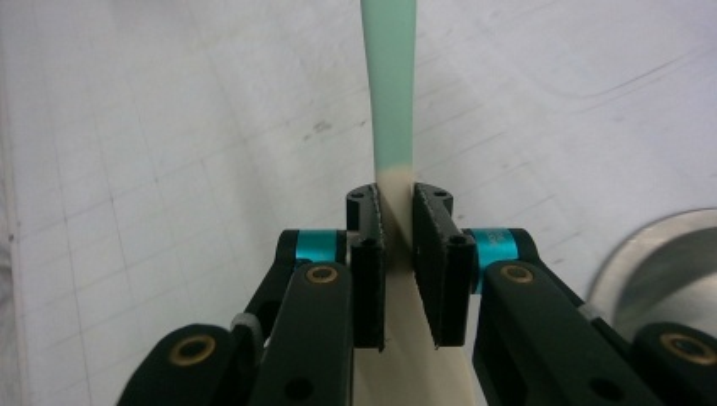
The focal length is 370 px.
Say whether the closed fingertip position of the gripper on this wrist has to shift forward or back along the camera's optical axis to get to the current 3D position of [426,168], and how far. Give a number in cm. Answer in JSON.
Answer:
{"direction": "forward", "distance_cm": 6.6}

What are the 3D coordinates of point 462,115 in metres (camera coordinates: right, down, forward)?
(0.054, -0.045, 0.190)

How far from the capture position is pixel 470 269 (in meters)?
0.07

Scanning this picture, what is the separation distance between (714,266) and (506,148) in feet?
0.31

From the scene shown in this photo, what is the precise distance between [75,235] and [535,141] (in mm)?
230

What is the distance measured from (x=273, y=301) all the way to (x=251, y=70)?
179 mm

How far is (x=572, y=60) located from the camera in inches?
7.86

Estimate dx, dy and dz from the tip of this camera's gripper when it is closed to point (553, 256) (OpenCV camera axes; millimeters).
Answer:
(75, 17, 45)

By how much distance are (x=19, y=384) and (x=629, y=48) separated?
334mm

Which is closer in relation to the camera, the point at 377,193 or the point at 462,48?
the point at 377,193

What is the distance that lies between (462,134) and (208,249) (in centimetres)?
13.5

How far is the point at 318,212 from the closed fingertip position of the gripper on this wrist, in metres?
0.07

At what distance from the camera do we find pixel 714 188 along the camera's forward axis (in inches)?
6.48

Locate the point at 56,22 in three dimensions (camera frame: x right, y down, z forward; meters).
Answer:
(-0.200, -0.119, 0.243)

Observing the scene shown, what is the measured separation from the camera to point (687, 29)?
202mm

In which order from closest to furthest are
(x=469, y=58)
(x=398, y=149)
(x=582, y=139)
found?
(x=398, y=149) < (x=582, y=139) < (x=469, y=58)

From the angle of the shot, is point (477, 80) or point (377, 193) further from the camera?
point (477, 80)

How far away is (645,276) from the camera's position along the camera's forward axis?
148mm

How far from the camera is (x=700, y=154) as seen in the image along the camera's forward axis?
0.563 feet

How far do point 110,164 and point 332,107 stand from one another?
12.1 centimetres

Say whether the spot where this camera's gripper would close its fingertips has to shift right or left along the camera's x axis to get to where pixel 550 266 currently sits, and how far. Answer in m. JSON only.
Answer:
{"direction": "right", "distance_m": 0.073}

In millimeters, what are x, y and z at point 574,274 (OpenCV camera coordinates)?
(91, 30, 154)

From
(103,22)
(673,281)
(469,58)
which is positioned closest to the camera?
(673,281)

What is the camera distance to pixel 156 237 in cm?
17.4

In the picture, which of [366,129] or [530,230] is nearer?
[530,230]

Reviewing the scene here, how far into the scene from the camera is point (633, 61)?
0.20 meters

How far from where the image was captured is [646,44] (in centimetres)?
20.0
